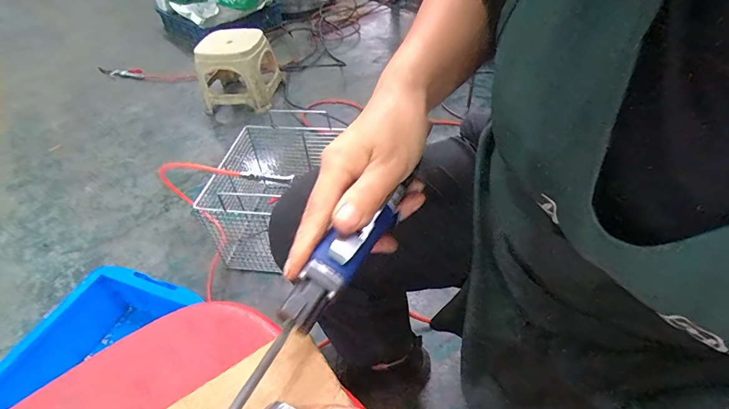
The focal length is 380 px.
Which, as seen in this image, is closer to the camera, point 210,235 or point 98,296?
point 98,296

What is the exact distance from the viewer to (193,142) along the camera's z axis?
1.362 m

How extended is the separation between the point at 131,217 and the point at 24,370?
515mm

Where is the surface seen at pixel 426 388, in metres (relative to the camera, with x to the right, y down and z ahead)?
(0.111, 0.330, 0.688)

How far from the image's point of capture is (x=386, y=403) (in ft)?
2.165

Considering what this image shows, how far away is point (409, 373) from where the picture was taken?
2.246 feet

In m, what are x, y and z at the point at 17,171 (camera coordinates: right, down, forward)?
(-1.189, -0.112, 1.319)

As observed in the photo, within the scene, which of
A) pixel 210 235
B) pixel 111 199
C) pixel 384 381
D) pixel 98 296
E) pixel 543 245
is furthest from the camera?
pixel 111 199

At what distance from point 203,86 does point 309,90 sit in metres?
0.401

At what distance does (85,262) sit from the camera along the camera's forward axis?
3.234 ft

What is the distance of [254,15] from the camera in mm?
1908

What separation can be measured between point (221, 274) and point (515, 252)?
74.5cm

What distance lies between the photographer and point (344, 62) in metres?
1.706

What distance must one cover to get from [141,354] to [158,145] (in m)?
1.249

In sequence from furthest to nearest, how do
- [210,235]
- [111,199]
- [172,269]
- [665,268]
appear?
[111,199] → [210,235] → [172,269] → [665,268]

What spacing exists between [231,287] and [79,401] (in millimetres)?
652

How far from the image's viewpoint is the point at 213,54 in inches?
52.21

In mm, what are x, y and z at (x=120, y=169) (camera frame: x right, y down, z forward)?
(-802, -116, 1263)

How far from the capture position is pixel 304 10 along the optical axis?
7.074 ft

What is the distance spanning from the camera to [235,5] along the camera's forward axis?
74.73 inches

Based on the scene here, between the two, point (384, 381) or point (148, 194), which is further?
point (148, 194)

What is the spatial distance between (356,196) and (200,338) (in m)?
0.137
